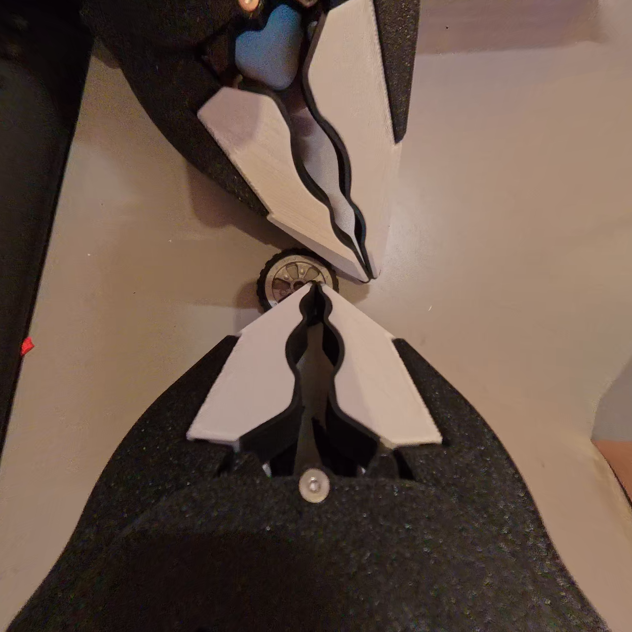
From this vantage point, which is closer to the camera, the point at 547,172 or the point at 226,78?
the point at 226,78

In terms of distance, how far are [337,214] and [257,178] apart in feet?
0.249

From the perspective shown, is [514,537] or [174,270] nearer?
[514,537]

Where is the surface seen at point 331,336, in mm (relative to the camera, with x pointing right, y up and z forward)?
(6, -8, 102)

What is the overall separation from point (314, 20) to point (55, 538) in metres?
0.237

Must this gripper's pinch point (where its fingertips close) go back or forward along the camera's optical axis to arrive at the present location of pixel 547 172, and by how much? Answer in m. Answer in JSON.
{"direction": "forward", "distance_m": 0.028}

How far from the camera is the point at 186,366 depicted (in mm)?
144

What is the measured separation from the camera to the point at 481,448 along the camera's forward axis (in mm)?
62

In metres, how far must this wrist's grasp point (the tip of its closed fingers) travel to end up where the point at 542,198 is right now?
0.164

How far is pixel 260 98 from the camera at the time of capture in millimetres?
88

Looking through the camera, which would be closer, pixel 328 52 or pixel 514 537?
pixel 514 537

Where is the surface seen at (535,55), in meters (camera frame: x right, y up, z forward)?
(0.168, 0.200, 0.203)

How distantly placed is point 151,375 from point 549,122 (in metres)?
0.311

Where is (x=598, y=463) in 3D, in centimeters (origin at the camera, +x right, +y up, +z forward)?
(15.1, -7.9, 14.1)

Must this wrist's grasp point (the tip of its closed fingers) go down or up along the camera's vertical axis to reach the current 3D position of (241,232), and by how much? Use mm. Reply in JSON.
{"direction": "up", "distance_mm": 36}

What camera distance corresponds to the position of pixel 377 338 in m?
0.096

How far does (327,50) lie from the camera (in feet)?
0.270

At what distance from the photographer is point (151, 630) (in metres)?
0.036

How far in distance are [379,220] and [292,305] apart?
0.054 meters

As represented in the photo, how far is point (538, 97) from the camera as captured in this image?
0.639ft

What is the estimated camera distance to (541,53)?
20.4cm

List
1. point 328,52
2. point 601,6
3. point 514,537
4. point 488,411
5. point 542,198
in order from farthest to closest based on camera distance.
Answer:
1. point 601,6
2. point 542,198
3. point 488,411
4. point 328,52
5. point 514,537

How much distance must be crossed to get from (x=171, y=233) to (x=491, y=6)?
0.308m

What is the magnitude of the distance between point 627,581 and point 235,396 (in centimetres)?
21.3

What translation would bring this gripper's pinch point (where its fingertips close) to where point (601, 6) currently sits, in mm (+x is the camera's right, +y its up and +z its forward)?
(234, 239, 65)

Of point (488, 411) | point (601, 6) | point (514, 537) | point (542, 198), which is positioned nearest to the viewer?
point (514, 537)

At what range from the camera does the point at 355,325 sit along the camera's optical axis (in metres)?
0.103
